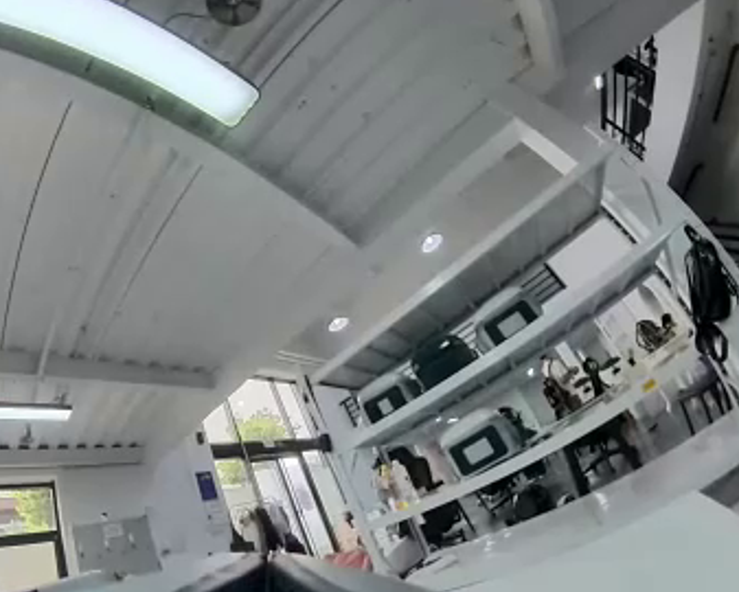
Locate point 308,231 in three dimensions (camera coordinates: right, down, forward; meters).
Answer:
(-0.436, -0.487, 2.491)

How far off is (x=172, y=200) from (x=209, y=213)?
255mm

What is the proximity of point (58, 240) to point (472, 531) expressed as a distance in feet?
15.59

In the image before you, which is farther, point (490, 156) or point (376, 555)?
point (490, 156)

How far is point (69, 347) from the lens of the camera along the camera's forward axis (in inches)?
73.39

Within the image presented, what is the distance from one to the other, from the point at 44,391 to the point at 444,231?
684.5 cm

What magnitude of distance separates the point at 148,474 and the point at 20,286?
331.8cm

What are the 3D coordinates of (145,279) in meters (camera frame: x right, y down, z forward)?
(-1.481, -0.189, 1.950)

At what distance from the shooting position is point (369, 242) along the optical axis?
256.6 cm

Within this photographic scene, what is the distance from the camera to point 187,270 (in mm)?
2120

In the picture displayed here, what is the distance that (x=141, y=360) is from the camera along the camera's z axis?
2.42 m

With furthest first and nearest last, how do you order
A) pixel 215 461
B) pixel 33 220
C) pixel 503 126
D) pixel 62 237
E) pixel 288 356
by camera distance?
pixel 288 356 → pixel 215 461 → pixel 503 126 → pixel 62 237 → pixel 33 220

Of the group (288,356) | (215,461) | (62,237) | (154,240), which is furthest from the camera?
(288,356)

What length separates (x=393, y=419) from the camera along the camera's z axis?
5.081ft

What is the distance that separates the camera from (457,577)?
1.15 metres

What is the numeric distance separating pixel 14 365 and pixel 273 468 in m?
4.99

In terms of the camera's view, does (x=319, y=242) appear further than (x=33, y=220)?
Yes

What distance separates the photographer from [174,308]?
7.460ft

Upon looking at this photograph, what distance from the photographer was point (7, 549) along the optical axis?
141.2 centimetres

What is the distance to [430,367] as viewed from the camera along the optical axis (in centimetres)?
172.9

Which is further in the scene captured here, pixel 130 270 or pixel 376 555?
pixel 130 270

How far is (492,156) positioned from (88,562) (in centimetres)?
502.8

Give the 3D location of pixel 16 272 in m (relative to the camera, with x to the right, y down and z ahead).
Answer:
(-2.018, -0.304, 1.304)
